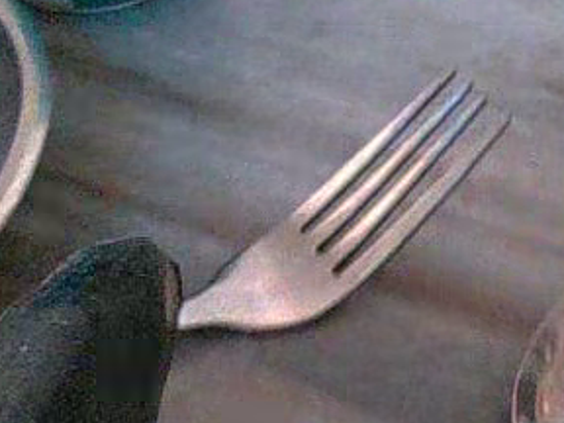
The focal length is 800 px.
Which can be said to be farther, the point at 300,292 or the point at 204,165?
the point at 204,165

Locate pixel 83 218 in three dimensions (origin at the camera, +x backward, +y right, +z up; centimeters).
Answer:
(-17.2, -4.2, -0.1)

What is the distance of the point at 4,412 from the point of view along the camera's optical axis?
0.216 ft

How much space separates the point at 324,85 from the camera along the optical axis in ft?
0.660

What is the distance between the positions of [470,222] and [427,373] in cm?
3.9

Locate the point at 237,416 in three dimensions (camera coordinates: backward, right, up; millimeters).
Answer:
(-139, -8, -36)

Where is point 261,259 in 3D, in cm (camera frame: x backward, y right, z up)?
(-16.0, -0.4, -1.0)

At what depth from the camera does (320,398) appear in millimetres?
141

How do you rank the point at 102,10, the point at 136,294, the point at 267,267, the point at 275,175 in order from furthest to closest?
the point at 102,10
the point at 275,175
the point at 267,267
the point at 136,294

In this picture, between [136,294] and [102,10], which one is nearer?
[136,294]

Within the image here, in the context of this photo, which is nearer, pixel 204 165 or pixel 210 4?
pixel 204 165

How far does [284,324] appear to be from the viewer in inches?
5.89

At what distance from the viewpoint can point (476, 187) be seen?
0.572 feet

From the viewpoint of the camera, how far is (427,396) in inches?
5.48

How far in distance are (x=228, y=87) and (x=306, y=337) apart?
0.257 feet

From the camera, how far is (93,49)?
0.214 meters

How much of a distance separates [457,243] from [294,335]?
41 millimetres

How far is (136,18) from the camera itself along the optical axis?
22.3 cm

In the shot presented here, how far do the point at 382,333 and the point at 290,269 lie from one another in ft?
0.076

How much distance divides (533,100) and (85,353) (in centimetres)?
15.0

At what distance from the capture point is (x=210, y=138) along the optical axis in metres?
0.189

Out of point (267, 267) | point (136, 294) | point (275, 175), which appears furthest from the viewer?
point (275, 175)
